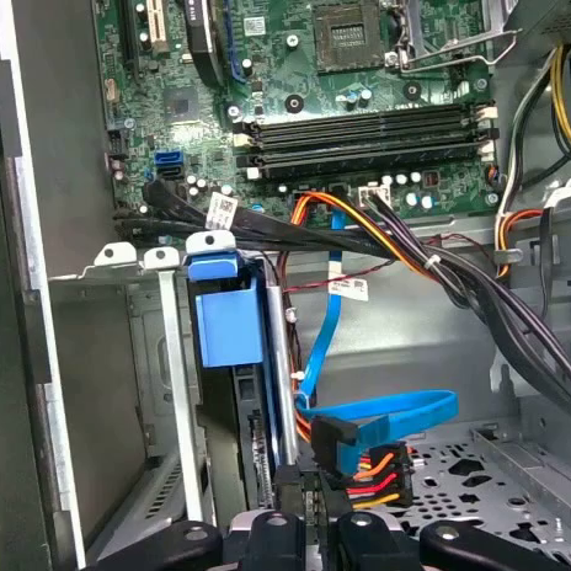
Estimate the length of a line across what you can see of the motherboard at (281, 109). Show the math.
Physical size ~ 23.9 cm
Edge pixels: (105, 109), (492, 109)
Apparent size = 492 - 105 = 387 px
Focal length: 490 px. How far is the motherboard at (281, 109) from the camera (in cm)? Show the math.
Distance from the camera = focal length * physical size / apparent size = 490 * 23.9 / 387 = 30.3 cm
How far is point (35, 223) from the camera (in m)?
0.162
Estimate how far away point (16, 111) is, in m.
0.160
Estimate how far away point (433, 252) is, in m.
0.261
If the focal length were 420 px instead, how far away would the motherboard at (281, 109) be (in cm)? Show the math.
Distance from the camera = focal length * physical size / apparent size = 420 * 23.9 / 387 = 25.9 cm
